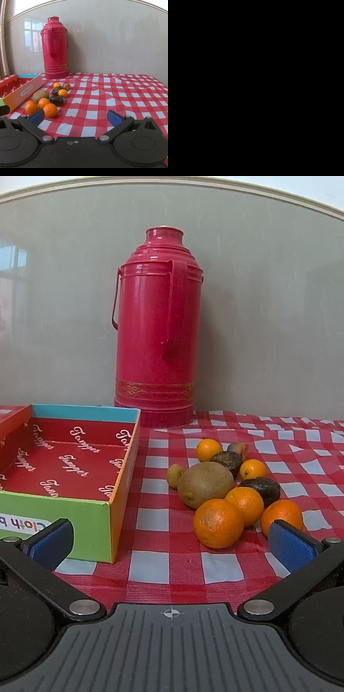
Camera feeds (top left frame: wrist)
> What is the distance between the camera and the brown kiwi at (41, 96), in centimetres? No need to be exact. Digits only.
28
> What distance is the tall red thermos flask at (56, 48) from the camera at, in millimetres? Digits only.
458
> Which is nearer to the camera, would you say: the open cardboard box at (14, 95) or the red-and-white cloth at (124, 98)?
open cardboard box
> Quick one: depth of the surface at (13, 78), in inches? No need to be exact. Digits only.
16
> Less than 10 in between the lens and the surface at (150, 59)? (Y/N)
N
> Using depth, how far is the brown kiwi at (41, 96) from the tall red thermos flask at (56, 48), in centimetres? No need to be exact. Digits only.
29
